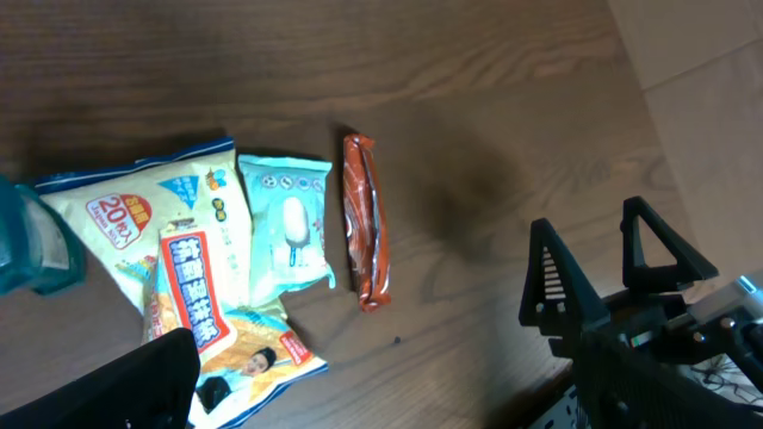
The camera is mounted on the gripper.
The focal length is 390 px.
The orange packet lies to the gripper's left.
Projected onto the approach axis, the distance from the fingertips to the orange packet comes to 0.261 metres.
